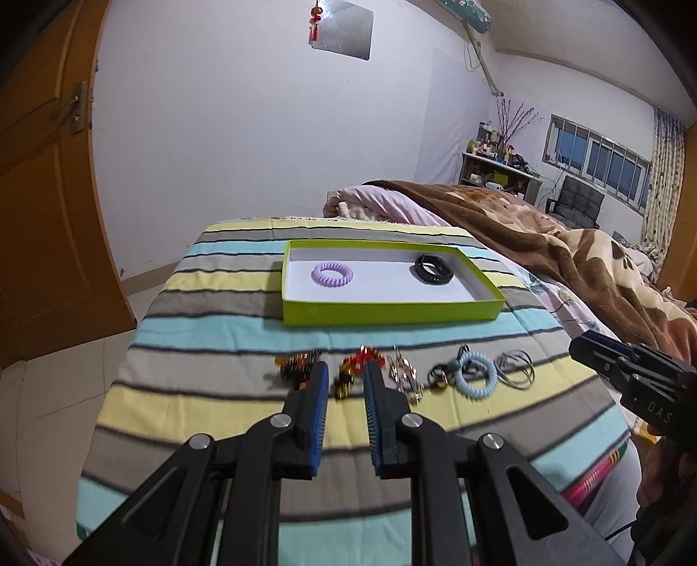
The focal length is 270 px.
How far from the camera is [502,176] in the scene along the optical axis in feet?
6.673

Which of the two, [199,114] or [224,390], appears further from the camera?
[199,114]

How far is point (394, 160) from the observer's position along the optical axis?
167.7cm

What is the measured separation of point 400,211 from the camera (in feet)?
2.384

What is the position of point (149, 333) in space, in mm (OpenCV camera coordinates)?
(-216, 38, 240)

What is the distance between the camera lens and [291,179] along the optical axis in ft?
4.389

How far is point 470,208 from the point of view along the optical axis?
0.817m

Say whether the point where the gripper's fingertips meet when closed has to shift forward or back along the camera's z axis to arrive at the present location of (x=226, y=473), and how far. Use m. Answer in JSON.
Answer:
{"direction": "back", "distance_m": 0.069}

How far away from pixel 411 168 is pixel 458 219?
1316 mm

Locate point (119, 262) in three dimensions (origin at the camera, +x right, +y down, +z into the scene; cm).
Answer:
(-111.0, -18.4, 97.1)

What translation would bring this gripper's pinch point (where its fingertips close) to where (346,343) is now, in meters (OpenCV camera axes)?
(0.003, 0.010, 0.137)

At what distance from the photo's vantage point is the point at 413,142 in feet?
5.510

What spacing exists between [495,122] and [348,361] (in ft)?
9.781

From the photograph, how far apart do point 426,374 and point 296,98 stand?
1.409 metres

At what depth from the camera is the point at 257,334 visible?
0.262m

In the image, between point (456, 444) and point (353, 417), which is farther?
point (353, 417)

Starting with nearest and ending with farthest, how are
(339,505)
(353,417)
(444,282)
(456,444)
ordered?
(456,444) → (339,505) → (353,417) → (444,282)

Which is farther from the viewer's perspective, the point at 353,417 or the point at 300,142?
the point at 300,142

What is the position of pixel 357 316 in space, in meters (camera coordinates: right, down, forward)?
(0.014, 0.018, 0.280)

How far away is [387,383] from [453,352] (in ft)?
0.295

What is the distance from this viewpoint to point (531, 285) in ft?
1.680

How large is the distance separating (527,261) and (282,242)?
2.148ft

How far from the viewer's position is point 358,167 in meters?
1.543

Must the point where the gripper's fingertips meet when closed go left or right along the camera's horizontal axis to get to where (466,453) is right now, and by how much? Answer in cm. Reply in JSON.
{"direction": "right", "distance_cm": 3.8}

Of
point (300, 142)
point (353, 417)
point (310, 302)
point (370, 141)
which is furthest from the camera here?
point (370, 141)

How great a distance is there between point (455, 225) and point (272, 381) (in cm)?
72.1

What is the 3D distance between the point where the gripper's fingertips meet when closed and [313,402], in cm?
4.3
